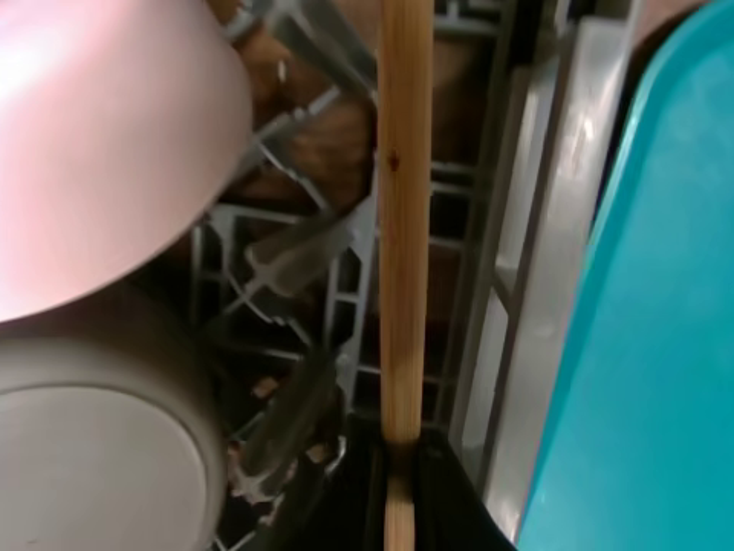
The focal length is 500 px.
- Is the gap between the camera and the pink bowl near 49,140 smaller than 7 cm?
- No
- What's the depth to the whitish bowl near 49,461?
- Approx. 12.3 cm
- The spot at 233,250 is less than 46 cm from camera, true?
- Yes
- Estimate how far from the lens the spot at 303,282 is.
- Approx. 18.3 cm
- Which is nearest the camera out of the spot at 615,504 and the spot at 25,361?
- The spot at 25,361
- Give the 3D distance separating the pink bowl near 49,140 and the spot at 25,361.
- Approx. 5.3 cm
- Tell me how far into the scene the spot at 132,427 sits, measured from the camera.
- Approx. 13.2 cm
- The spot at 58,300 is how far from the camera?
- Approx. 11.3 cm
